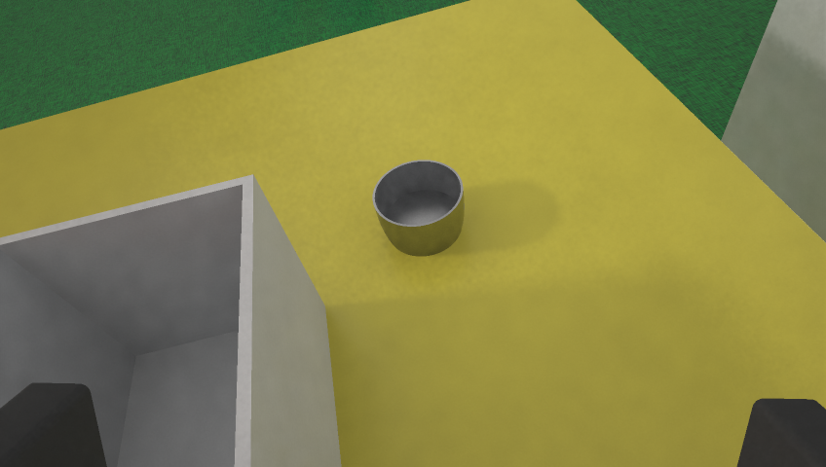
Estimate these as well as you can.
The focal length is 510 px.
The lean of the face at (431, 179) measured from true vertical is 4°.
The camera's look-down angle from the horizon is 50°.
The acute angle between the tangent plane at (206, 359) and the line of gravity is 90°.
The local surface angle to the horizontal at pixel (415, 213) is 0°.
